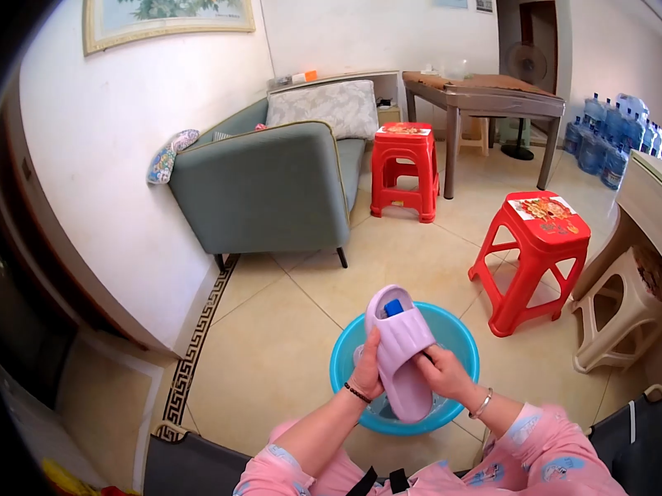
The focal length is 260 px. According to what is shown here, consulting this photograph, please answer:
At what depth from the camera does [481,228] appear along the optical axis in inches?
52.92

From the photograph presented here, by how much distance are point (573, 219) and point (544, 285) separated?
1.127ft

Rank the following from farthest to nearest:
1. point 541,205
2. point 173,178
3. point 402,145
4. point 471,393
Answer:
point 402,145
point 173,178
point 541,205
point 471,393

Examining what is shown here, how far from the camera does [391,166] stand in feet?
5.377

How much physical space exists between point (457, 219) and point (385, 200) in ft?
1.549

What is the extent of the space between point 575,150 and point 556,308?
6.665 feet

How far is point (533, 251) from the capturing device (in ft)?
1.961

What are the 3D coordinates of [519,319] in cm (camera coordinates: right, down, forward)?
(70.7, 27.6, 74.5)

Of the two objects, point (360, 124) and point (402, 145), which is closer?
point (402, 145)

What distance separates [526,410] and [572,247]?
2.086 feet

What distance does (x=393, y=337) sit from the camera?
36.1 cm

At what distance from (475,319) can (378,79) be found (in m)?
2.052

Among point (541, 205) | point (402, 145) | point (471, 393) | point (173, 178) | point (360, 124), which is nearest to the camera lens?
point (471, 393)

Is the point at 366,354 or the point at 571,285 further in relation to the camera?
the point at 571,285

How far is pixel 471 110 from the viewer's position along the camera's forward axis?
1.098 metres

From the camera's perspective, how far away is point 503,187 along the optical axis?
1695 mm

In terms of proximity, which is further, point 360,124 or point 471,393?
point 360,124

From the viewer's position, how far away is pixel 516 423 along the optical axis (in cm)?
23.1

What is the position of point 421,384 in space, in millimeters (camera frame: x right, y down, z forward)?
(149, 235, 372)

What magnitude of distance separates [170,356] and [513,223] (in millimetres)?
1552

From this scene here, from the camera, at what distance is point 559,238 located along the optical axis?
1.800 ft

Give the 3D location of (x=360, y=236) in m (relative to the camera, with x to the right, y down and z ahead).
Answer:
(0.167, -0.063, 1.425)

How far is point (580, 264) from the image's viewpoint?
0.582m
